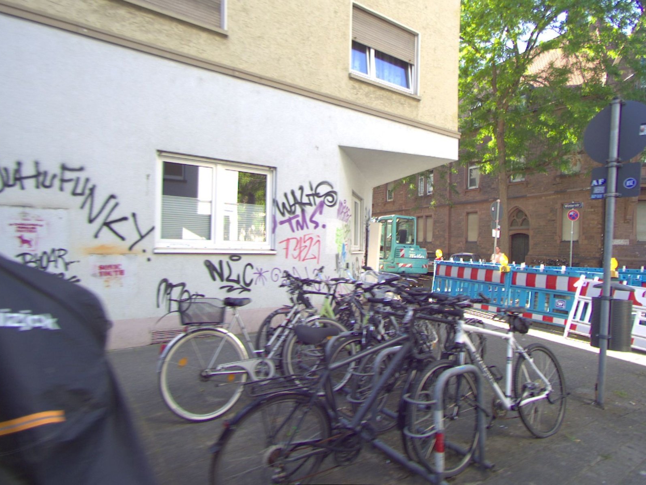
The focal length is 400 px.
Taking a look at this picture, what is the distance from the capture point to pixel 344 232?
27.7 ft

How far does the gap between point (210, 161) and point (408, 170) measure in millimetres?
5935

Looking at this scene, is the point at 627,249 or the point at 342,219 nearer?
the point at 342,219

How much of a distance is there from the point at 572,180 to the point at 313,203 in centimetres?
2003

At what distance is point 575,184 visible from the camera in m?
21.1

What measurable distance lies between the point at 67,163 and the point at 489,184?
2543 cm

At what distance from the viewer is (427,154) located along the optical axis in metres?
8.83

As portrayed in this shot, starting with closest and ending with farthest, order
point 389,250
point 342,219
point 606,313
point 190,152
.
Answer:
1. point 606,313
2. point 190,152
3. point 342,219
4. point 389,250

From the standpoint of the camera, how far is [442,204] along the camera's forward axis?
29417 mm

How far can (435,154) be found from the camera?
888 cm

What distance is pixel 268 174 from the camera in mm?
6616

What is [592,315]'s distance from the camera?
386cm

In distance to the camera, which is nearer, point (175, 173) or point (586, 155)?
point (586, 155)

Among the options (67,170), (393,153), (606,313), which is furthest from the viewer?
(393,153)

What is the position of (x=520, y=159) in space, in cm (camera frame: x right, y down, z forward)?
(890, -360, 1771)

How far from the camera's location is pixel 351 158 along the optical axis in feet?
29.2

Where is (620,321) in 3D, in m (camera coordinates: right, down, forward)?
(2.90, 0.74, 3.80)

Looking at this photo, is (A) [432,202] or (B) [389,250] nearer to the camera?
(B) [389,250]

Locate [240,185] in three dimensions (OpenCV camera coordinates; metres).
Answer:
(-2.49, -1.65, 12.14)

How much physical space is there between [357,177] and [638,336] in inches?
252

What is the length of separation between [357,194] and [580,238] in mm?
16577

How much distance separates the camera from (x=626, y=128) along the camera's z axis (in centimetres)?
370

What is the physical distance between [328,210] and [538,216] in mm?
20121
